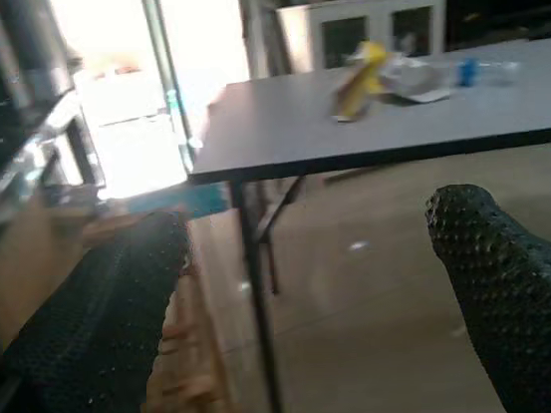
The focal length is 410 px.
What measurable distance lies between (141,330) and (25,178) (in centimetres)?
80.0

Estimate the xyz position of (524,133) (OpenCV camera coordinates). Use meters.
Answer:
(0.314, -0.092, 0.504)

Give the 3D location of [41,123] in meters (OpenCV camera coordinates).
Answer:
(-0.527, -0.187, 0.906)

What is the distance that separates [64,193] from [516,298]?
45.21 inches

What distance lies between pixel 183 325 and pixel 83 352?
578 millimetres

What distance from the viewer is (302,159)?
51.2cm

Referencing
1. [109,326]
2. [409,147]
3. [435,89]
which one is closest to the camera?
[109,326]

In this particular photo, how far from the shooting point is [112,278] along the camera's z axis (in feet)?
0.228

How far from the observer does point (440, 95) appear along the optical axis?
670 millimetres

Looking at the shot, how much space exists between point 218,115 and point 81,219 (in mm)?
469

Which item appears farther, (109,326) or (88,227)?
(88,227)

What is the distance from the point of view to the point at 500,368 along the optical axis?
7.3 centimetres

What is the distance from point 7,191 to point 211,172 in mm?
356

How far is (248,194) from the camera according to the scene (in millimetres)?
567

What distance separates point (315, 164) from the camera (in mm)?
514

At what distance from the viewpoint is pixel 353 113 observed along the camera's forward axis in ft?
2.047

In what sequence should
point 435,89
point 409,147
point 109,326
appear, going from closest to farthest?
1. point 109,326
2. point 409,147
3. point 435,89

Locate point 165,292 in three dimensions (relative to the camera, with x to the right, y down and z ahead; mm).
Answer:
(-24, 19, 89)

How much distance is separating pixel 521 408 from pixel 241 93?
2.890 feet

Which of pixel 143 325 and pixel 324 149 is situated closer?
pixel 143 325

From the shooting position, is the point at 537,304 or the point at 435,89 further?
the point at 435,89

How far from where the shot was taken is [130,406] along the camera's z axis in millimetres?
71

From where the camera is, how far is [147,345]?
7.7 centimetres
